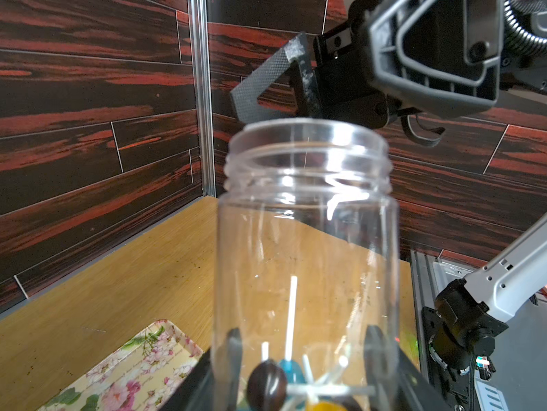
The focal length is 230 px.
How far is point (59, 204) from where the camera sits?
49.1cm

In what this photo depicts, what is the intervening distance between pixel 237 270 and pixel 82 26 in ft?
1.95

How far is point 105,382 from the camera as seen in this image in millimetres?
357

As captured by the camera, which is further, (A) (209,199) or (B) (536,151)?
(A) (209,199)

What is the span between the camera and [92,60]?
480 mm

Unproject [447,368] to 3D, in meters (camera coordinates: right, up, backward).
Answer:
(0.308, -0.270, -0.370)

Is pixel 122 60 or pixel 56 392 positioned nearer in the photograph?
pixel 56 392

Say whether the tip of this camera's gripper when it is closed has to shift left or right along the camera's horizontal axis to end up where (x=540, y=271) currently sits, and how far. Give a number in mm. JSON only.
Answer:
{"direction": "right", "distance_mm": 350}

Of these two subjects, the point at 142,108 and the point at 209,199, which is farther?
the point at 209,199

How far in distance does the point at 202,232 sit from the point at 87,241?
0.24 meters

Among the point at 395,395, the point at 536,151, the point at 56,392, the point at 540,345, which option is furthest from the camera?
the point at 536,151

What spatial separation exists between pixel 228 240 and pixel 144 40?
659 millimetres

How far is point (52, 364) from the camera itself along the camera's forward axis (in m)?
0.38

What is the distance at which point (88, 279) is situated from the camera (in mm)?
512

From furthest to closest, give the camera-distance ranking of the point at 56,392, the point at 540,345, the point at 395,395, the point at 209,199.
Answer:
1. the point at 209,199
2. the point at 540,345
3. the point at 56,392
4. the point at 395,395

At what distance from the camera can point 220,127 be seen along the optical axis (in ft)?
2.51

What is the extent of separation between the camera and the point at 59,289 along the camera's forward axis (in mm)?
489

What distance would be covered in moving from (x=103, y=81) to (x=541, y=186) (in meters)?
0.99

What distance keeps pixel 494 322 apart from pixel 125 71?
0.81 metres

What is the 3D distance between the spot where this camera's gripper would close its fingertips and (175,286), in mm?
480

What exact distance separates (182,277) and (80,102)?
0.37 meters

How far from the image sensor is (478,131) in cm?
48.5

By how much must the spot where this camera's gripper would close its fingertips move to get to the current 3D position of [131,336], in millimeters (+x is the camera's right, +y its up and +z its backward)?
(-249, -157, -323)

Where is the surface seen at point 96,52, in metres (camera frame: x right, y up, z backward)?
(-0.332, 0.271, -0.481)

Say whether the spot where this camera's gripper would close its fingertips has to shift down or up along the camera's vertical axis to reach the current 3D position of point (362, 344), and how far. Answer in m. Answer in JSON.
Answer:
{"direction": "up", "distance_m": 0.018}

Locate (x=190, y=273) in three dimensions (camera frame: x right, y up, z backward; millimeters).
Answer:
(-183, -143, -541)

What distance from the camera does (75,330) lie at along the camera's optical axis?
1.394ft
